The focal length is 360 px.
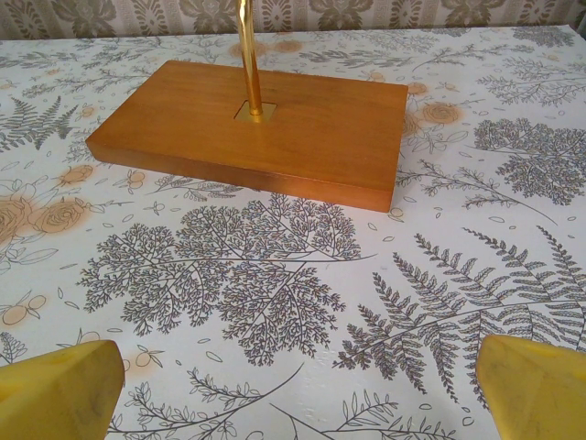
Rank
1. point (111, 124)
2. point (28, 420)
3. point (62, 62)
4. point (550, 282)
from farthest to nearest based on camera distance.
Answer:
point (62, 62) → point (111, 124) → point (550, 282) → point (28, 420)

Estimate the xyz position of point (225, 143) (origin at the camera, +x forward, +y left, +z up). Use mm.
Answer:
(241, 47, 51)

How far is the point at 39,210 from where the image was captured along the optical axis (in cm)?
22.9

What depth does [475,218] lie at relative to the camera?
0.214 metres

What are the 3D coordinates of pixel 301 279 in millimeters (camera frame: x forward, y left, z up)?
(191, -3, -32)

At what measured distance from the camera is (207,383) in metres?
0.158

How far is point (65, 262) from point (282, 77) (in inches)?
8.11

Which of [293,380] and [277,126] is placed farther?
[277,126]

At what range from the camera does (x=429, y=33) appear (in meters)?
0.378

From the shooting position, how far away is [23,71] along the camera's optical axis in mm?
351

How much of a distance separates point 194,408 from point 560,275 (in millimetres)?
194

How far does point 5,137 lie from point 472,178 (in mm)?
354

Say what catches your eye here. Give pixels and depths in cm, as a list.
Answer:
- gold rod (247, 56): 22.8 cm

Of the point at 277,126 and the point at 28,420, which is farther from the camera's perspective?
the point at 277,126

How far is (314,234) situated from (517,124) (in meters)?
0.190

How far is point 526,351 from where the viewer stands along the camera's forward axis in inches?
3.06

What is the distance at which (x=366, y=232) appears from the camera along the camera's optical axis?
210mm

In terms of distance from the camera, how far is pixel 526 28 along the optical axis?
378 mm
